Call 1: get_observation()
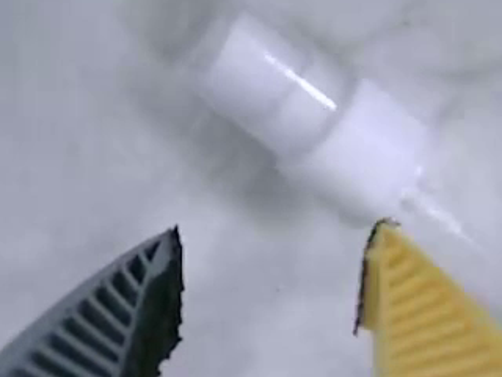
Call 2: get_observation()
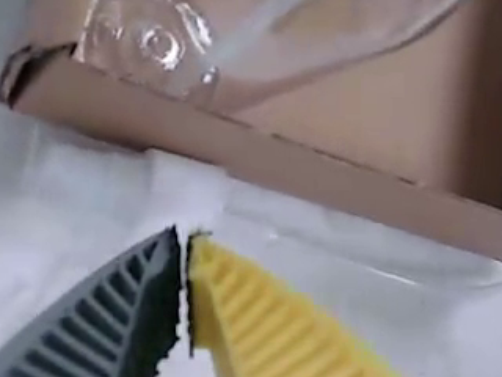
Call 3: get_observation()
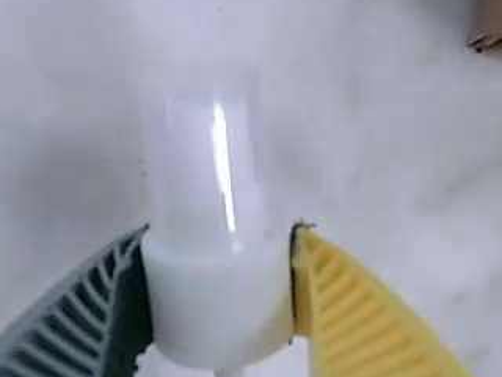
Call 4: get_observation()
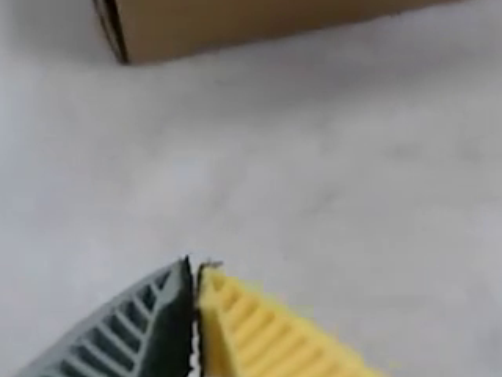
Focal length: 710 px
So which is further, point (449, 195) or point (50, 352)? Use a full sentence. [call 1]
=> From the camera's viewpoint, the farther of point (449, 195) and point (50, 352) is point (449, 195).
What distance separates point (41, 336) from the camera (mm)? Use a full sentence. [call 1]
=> Point (41, 336) appears at a camera distance of 102mm.
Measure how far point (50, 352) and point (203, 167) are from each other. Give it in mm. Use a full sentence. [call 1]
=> The direct distance between point (50, 352) and point (203, 167) works out to 53mm.
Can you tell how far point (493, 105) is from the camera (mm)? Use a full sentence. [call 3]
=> The camera sees point (493, 105) at a depth of 155mm.
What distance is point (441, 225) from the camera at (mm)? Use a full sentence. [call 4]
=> Point (441, 225) appears at a camera distance of 219mm.
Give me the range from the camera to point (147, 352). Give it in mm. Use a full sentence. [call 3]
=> Seen from the camera, point (147, 352) lies at a depth of 152mm.
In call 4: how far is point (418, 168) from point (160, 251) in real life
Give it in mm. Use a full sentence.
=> Going straight from point (160, 251) to point (418, 168) covers 85mm.
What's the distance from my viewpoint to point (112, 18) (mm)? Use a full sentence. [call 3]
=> Point (112, 18) is at a depth of 144mm.
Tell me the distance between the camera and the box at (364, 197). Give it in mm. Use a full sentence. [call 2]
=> Seen from the camera, the box at (364, 197) lies at a depth of 179mm.
